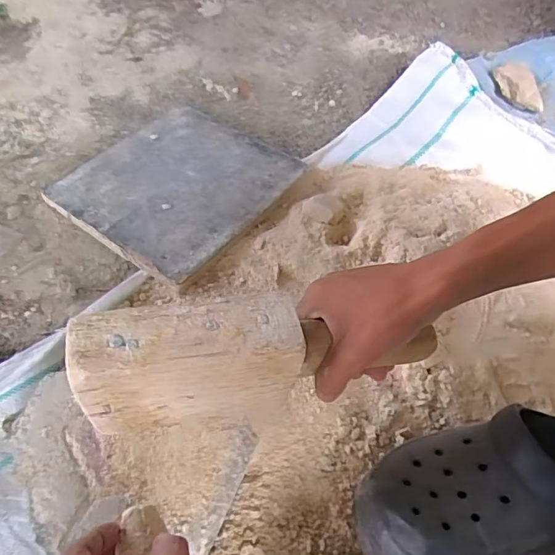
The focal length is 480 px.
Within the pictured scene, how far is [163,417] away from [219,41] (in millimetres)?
667

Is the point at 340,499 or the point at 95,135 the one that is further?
the point at 95,135

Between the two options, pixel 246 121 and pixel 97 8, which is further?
pixel 97 8

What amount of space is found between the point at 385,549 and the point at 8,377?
0.36 meters

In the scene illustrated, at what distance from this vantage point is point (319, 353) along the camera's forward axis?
13.29 inches

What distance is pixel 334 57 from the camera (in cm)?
80.9

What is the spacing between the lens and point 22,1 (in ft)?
2.54

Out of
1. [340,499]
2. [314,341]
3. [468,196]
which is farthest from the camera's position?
[468,196]

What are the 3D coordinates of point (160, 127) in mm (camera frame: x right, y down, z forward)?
(-164, -209, 669)

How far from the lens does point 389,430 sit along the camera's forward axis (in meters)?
0.46

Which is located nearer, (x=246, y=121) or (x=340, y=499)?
(x=340, y=499)

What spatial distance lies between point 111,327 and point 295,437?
0.23 metres

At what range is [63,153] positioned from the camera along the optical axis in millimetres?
641

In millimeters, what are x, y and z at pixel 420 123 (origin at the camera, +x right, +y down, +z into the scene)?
(209, -226, 702)

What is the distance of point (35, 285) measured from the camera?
54.6 centimetres

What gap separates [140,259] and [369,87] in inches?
18.91

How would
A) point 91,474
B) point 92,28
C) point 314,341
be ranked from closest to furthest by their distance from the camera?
point 314,341 → point 91,474 → point 92,28

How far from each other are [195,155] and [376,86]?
337 millimetres

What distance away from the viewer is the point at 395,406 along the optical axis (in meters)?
0.47

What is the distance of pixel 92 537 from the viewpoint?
1.003 ft

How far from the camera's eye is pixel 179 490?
389mm

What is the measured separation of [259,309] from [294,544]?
0.23m

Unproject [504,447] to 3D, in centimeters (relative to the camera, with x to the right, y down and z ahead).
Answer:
(18.5, 13.9, 39.1)
